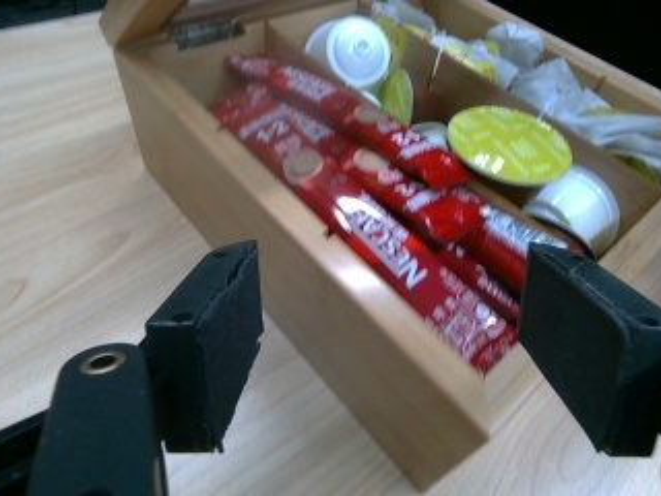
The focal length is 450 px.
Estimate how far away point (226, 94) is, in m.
0.248
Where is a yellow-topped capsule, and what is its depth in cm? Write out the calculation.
Pixel: (509, 145)
Edge pixels: (452, 118), (563, 173)
Size in the image = √((563 - 452)² + (173 - 118)²) = 124 px
Real size ≈ 5.2 cm
Depth = focal length × real size / size in the image = 450 × 5.2 / 124 = 18.9 cm
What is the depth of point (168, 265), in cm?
22.6
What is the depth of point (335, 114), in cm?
19.7
